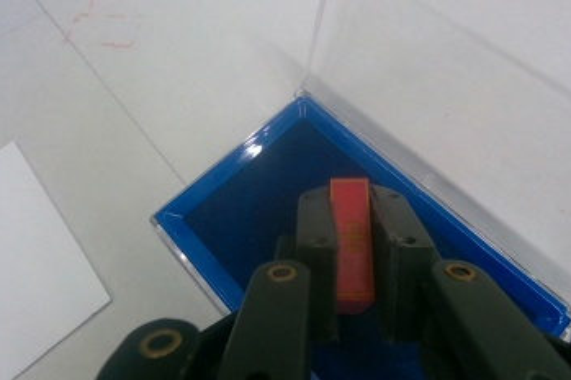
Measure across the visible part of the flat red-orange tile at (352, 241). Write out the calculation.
Real span: about 3.8 cm
Edges: (348, 179), (358, 312)
Apparent span = sqrt((358 - 348)^2 + (312 - 179)^2) = 133 px
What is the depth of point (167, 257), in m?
0.15
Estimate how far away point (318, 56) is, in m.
0.19
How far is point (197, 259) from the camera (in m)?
0.13
